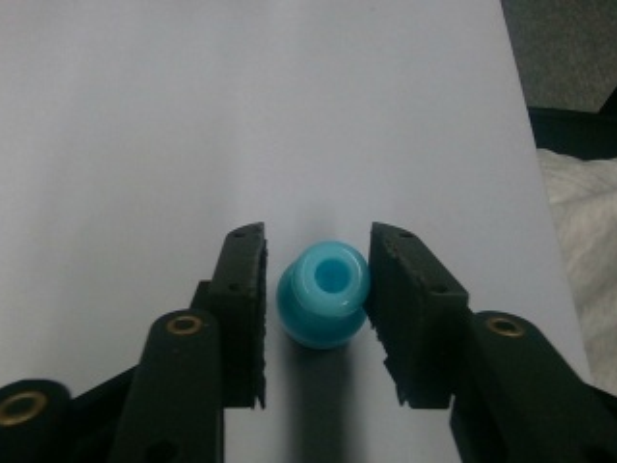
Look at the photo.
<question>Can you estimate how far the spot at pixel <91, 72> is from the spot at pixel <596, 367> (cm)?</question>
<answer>About 26.9cm.</answer>
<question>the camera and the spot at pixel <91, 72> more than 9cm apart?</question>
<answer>Yes.</answer>
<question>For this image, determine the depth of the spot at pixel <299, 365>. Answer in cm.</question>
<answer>About 12.4cm.</answer>
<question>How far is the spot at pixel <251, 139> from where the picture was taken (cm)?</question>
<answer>About 14.9cm.</answer>
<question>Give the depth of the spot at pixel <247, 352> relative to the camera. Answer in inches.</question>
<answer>About 2.9in.</answer>
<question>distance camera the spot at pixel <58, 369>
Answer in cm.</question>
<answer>About 12.0cm.</answer>
